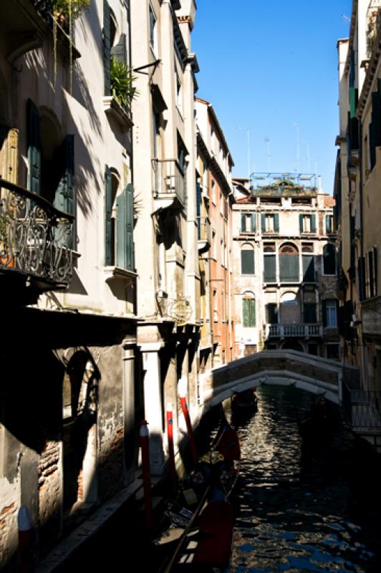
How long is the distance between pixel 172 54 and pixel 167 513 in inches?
401

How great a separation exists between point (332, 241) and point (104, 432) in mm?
30384

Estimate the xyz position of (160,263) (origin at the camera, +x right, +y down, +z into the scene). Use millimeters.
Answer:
(-656, -502, 13516)

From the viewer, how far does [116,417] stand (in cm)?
871

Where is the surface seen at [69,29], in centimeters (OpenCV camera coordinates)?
(-124, -265, 645)

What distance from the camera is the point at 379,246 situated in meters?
13.6

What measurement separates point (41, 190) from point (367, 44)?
41.2 feet

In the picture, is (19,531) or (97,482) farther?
(97,482)

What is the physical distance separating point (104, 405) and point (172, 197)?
524 cm

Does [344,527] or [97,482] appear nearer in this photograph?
[97,482]

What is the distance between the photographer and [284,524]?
11109 millimetres

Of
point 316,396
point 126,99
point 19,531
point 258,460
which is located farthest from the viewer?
point 316,396

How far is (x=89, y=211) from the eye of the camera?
7730 mm

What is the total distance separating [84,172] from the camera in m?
7.58

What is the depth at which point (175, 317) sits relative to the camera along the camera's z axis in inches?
538

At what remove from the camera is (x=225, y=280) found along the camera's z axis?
29000mm

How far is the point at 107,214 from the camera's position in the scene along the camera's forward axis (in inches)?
329

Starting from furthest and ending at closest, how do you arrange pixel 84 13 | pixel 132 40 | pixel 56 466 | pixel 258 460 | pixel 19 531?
pixel 258 460, pixel 132 40, pixel 84 13, pixel 56 466, pixel 19 531

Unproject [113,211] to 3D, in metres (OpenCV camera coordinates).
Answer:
(-1.12, -1.09, 9.12)

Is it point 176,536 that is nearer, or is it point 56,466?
point 56,466

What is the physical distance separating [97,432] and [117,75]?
500cm

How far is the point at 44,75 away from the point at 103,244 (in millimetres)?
2583

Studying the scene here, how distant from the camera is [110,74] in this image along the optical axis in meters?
8.88
